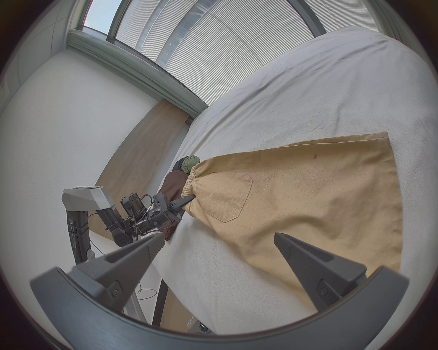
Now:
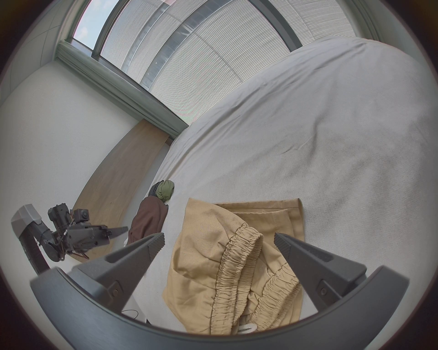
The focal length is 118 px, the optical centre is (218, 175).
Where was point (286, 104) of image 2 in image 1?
[312, 89]
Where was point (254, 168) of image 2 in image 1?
[284, 142]
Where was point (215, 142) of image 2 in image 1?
[242, 121]
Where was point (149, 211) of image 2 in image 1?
[175, 184]
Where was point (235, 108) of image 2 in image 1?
[261, 89]
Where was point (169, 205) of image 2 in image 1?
hidden
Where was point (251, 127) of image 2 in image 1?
[279, 107]
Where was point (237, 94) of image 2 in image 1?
[262, 76]
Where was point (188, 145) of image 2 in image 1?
[211, 123]
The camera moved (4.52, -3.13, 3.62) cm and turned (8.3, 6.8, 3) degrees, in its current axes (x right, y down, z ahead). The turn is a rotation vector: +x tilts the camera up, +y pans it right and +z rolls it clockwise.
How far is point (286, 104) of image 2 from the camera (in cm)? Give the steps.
Match in image 1: (312, 89)
Lens distortion: too large to triangulate
Depth ≈ 27.6 cm
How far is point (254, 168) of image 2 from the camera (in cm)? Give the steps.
Match in image 1: (284, 142)
Lens distortion: too large to triangulate
Depth ≈ 24.6 cm
